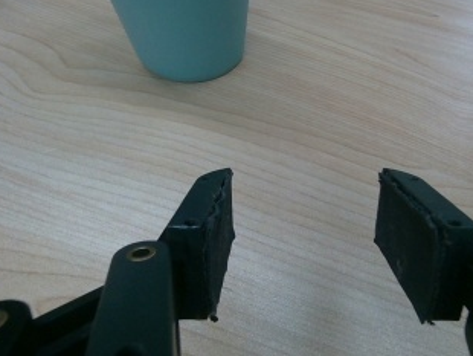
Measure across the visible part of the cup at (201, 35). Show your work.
Actual size ≈ 6.4 cm
Opposite edges: (128, 35), (244, 35)
Apparent size = 244 - 128 = 116 px
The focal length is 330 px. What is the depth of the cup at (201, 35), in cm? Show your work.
Depth = focal length * actual size / apparent size = 330 * 6.4 / 116 = 18.2 cm
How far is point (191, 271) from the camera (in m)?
0.072
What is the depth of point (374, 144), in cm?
18.5
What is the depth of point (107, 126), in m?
0.181
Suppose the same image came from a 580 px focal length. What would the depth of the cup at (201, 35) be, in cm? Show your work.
Depth = focal length * actual size / apparent size = 580 * 6.4 / 116 = 32.0 cm
